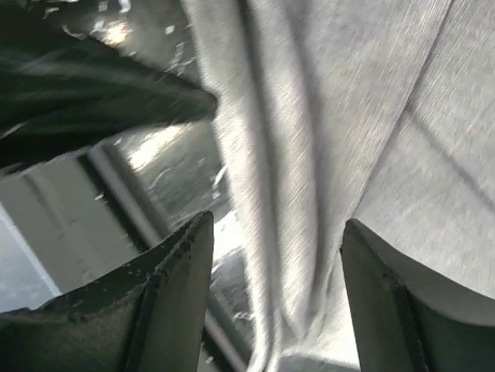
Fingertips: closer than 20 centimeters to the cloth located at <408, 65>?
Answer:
yes
